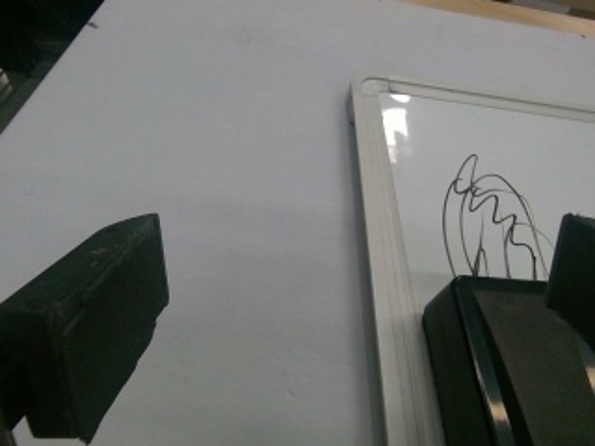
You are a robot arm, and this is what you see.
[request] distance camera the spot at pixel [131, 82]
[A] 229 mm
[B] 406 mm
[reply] [A]
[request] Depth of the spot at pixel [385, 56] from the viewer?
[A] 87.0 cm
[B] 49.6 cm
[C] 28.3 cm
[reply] [C]
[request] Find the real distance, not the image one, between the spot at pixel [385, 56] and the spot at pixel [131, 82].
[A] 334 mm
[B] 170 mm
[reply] [B]
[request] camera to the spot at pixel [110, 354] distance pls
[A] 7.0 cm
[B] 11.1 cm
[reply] [A]
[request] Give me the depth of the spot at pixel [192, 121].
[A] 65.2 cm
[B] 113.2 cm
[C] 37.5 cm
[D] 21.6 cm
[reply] [D]
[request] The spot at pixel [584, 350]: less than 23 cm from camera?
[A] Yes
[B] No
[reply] [A]
